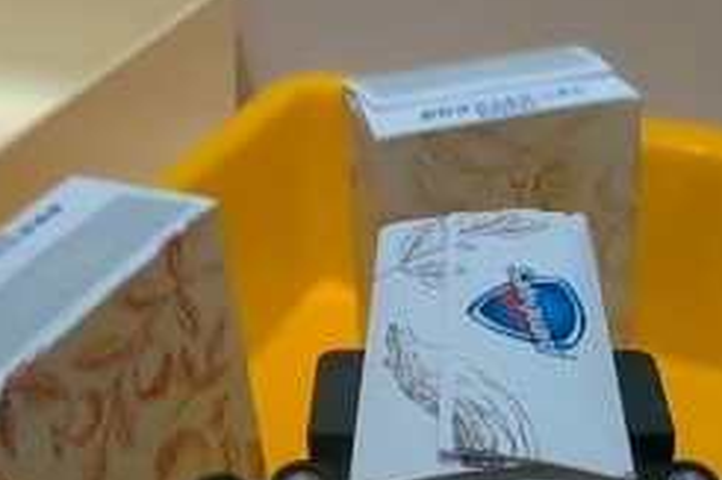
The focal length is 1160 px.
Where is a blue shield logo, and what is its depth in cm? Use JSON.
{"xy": [534, 310], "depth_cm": 16.3}
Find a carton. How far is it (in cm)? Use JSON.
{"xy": [48, 393], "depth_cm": 17.9}
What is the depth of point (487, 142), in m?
0.246
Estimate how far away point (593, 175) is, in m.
0.257
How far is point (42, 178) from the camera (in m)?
0.315
